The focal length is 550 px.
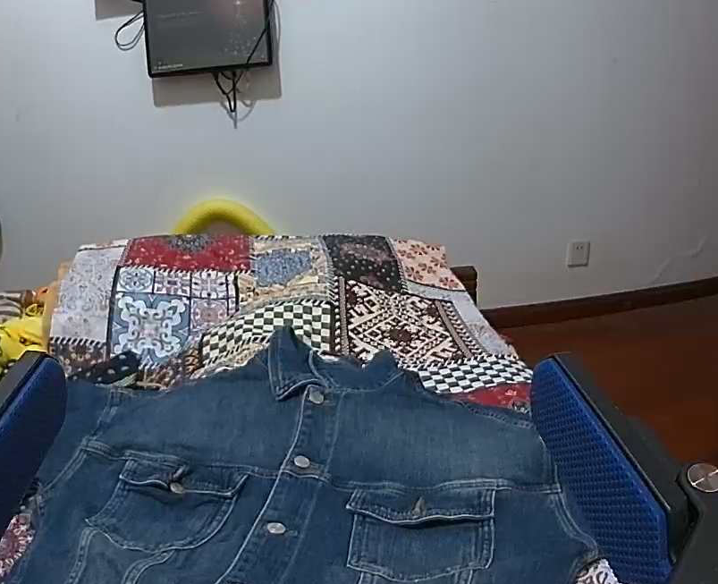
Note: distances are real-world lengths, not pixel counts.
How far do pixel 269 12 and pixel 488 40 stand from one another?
69.4cm

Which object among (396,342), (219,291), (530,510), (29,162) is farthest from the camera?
(29,162)

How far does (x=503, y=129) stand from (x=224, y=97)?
2.961ft

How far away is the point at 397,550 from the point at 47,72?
176.7cm

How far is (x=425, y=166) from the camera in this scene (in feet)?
5.679

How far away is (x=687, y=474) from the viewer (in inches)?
3.01

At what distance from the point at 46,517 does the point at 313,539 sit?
24.5 cm

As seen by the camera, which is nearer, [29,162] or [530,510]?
[530,510]

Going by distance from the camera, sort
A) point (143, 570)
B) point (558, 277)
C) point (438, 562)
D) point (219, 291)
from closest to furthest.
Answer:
point (143, 570)
point (438, 562)
point (219, 291)
point (558, 277)

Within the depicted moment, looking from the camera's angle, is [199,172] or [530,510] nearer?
[530,510]

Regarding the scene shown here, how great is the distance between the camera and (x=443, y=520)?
0.457m

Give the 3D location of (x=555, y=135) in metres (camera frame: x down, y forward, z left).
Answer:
(-0.501, 1.723, -0.672)

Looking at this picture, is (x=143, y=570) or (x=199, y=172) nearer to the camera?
(x=143, y=570)

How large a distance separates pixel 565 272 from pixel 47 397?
2000 millimetres

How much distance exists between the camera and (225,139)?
5.407ft

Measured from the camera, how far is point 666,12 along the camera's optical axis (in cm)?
157.5

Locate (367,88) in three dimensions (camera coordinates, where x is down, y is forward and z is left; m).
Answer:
(-0.620, 1.619, -0.032)

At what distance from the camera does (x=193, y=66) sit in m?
1.481

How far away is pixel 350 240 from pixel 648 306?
58.04 inches

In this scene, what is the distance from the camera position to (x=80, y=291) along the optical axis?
0.856 meters

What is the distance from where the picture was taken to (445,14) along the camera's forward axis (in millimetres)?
1545

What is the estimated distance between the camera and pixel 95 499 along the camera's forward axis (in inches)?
18.38

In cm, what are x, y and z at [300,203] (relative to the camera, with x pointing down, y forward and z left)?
(-28.3, 174.8, 18.6)
